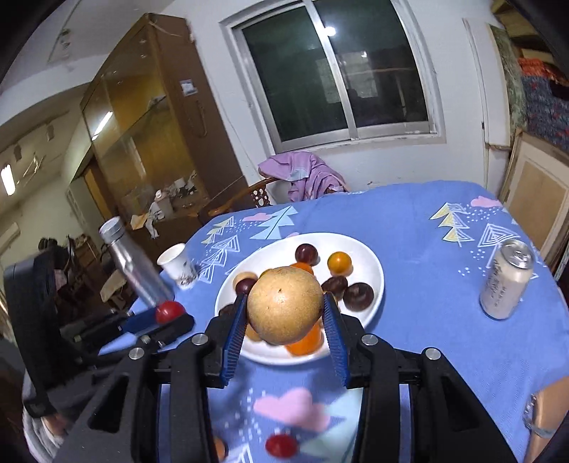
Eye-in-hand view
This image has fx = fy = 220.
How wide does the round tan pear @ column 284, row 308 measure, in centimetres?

4 cm, roughly.

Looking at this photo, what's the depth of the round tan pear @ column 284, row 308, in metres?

Around 0.10 m.

